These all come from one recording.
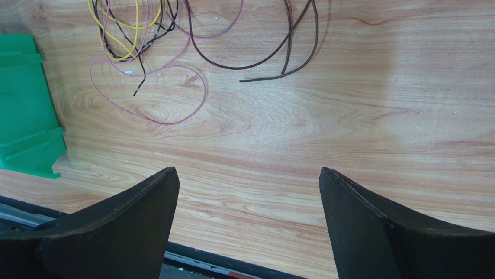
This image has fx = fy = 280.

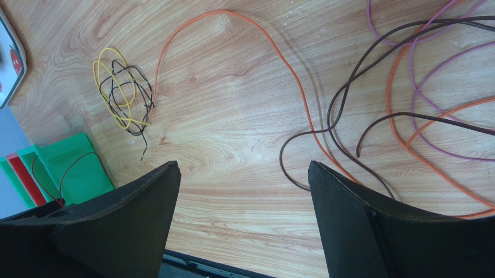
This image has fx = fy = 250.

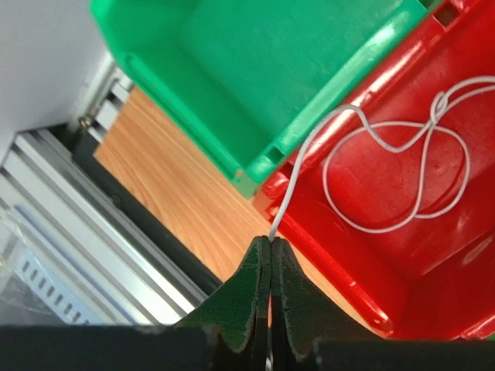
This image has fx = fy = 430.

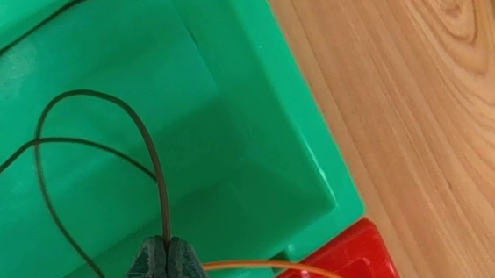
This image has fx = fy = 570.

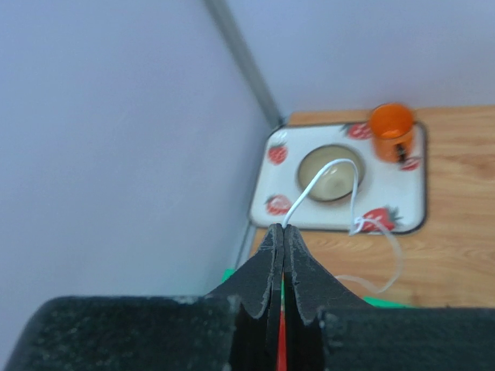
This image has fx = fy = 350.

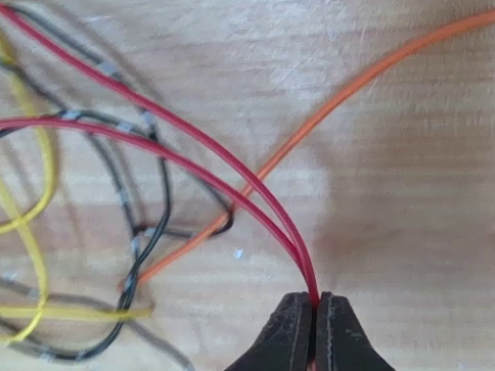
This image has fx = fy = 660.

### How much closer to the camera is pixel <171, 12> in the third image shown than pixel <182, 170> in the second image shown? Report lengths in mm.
75

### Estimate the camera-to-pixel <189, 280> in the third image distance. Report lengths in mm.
352

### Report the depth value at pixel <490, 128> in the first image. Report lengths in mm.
189

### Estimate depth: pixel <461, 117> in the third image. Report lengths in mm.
230

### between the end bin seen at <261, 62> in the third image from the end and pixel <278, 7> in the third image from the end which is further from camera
pixel <278, 7> in the third image from the end

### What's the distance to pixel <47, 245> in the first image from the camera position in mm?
54

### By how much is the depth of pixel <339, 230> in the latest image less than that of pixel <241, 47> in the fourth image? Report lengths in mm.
38

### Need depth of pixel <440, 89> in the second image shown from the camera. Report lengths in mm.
149

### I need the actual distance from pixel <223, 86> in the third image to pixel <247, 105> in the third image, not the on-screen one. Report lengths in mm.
20

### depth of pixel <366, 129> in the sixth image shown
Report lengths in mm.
135

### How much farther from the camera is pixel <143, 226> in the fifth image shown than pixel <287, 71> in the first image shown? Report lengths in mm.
318

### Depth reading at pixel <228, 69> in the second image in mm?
227

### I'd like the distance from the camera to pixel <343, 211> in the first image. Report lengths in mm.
110

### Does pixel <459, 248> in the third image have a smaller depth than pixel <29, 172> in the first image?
Yes

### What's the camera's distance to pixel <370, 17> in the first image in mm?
194

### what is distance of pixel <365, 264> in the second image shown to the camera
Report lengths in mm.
79

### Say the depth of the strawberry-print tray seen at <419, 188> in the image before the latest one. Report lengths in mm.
622

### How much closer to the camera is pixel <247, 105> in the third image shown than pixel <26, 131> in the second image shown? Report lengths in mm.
384

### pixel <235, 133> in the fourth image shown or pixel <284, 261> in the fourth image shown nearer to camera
pixel <284, 261> in the fourth image shown

